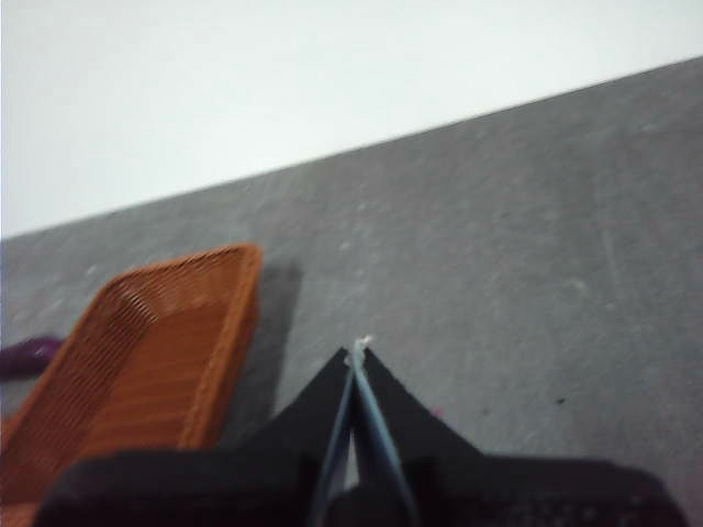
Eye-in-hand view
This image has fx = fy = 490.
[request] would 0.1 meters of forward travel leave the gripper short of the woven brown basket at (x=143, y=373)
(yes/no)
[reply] yes
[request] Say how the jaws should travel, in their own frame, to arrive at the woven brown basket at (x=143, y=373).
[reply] 218 millimeters left, 214 millimeters down, 312 millimeters forward
